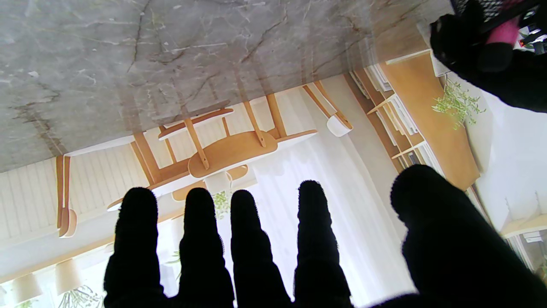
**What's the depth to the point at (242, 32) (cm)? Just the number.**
23.7

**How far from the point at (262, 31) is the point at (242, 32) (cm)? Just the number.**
2.3

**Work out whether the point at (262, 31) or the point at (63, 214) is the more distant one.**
point at (63, 214)

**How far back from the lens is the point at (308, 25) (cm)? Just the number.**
27.0

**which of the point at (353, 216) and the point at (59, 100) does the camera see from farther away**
point at (353, 216)

